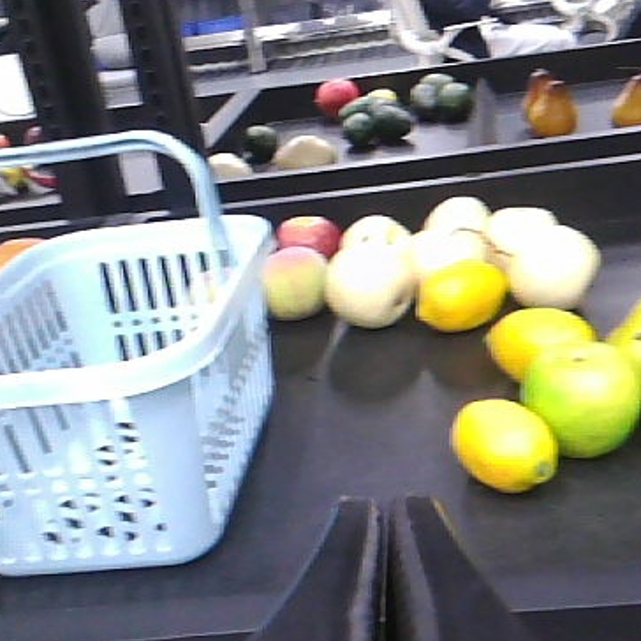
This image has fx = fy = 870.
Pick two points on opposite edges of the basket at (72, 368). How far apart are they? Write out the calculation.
Real size ≈ 26.5 cm
Opposite edges: (72, 139), (72, 571)
Size in pixels = 571 - 139 = 432 px
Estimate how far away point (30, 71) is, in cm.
103.3
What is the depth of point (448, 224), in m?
0.904
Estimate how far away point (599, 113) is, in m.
1.512
